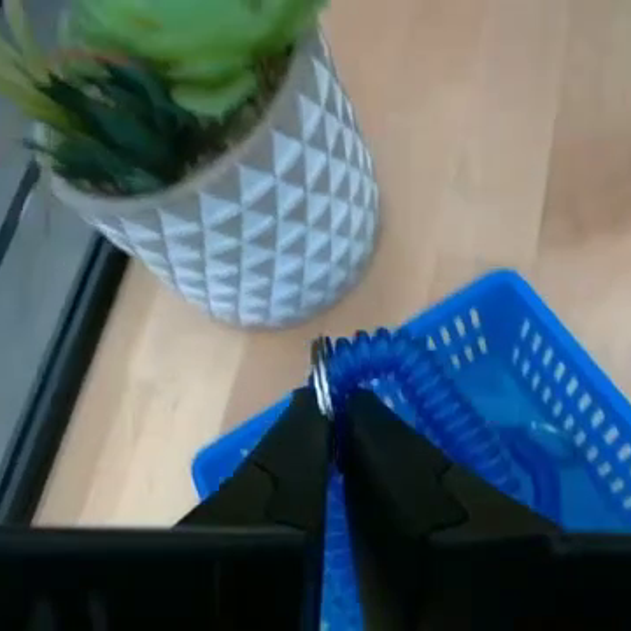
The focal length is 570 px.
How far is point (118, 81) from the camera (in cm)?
19.2
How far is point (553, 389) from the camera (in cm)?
22.6
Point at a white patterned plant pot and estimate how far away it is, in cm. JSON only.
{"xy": [253, 235], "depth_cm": 23.4}
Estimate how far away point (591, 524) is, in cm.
22.3
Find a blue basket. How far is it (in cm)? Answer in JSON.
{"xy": [542, 393], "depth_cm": 23.7}
